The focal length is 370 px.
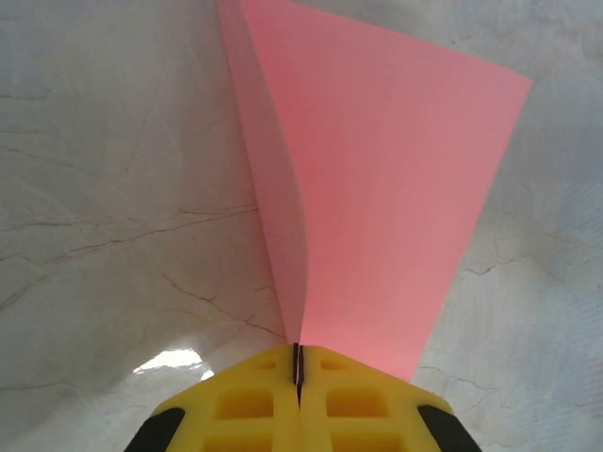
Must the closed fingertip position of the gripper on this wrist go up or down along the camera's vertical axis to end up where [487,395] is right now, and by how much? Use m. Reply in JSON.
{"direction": "down", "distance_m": 0.065}

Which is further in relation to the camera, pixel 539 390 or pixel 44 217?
pixel 539 390

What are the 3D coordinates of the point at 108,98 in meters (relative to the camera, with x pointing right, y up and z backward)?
(-0.042, 0.029, -0.082)

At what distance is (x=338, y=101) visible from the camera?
11.8 cm

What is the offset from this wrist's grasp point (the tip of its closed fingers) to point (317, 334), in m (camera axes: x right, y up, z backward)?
(0.007, -0.003, -0.039)

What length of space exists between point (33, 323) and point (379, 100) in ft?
0.389

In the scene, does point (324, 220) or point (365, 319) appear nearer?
point (324, 220)

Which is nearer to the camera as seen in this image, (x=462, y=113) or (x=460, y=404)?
(x=462, y=113)

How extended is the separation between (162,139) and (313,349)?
0.062 metres

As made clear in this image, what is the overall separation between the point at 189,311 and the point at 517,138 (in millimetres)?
177

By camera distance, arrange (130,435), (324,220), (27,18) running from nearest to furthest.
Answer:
(27,18)
(130,435)
(324,220)

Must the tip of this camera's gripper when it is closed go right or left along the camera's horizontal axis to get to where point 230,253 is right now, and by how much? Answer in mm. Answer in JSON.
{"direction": "left", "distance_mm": 20}

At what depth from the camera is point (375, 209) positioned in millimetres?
136

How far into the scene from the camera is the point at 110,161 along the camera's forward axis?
0.084 meters

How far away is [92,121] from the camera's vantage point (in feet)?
0.265

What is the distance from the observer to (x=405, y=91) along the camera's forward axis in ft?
0.441

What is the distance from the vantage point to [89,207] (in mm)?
84

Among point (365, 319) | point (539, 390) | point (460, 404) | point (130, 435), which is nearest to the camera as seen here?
point (130, 435)

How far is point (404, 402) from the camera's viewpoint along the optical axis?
6.3 cm

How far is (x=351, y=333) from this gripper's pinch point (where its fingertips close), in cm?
5.3

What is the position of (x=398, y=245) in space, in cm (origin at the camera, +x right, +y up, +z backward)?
(4.1, -0.7, -14.8)

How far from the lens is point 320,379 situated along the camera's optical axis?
0.071 m

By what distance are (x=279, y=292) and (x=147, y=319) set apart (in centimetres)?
4.0

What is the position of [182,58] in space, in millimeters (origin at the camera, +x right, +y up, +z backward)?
(-28, 41, -89)

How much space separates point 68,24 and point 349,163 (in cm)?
8.4

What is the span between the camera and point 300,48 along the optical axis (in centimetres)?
10.6

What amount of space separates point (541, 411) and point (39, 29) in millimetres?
358
